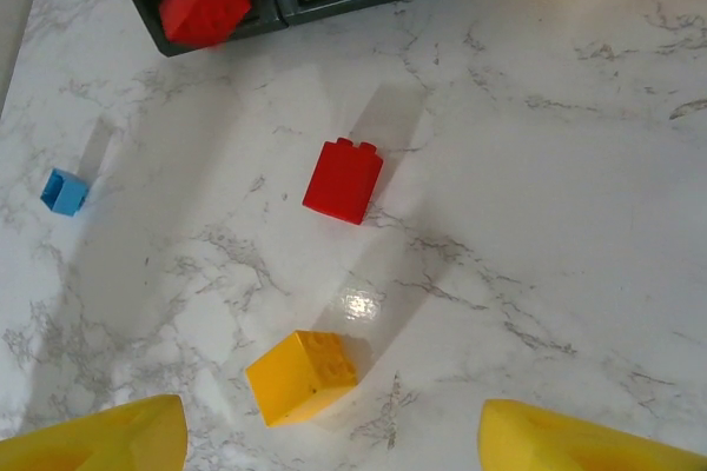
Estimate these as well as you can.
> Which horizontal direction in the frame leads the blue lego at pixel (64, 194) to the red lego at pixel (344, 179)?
right
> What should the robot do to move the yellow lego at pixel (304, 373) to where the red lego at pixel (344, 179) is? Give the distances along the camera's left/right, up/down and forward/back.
right by 0.020m, then up by 0.094m, then forward by 0.029m
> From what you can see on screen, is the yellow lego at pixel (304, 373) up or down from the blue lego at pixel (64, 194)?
down
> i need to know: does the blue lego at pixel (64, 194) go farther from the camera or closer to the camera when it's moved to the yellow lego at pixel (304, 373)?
closer
